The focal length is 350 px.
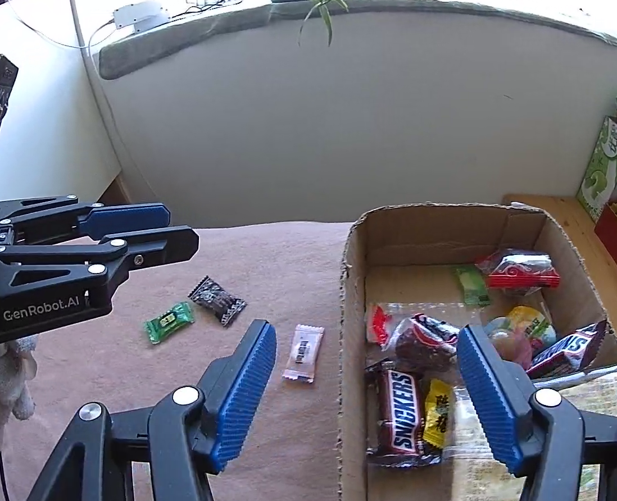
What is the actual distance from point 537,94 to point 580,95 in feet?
0.371

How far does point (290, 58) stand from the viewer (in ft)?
1.893

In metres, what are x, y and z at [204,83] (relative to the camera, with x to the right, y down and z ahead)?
(-0.222, -0.332, 0.624)

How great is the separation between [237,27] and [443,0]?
37.7 centimetres

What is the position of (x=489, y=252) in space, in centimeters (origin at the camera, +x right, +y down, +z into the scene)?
(15.9, 0.3, 27.6)

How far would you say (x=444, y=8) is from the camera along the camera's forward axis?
0.465 m

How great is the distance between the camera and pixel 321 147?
70.7 centimetres

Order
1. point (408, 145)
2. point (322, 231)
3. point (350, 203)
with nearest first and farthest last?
point (322, 231) < point (408, 145) < point (350, 203)

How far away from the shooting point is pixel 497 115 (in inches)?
23.42

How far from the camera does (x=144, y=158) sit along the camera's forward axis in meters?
0.770

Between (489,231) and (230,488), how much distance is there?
284 mm

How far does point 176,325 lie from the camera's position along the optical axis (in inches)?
11.38

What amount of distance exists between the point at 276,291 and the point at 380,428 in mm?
152

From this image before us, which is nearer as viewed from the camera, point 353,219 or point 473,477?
point 473,477

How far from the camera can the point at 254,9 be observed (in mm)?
514

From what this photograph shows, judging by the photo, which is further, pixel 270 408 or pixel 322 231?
pixel 322 231

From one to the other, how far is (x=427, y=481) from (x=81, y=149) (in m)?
0.860

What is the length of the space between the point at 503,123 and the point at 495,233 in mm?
488

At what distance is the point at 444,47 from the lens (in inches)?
20.40

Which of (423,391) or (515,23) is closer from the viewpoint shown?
(423,391)

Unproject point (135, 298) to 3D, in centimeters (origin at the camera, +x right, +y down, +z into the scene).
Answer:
(-17.9, 4.9, 32.1)

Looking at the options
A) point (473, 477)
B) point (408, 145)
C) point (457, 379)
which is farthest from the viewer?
point (408, 145)

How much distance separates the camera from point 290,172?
75.9 cm
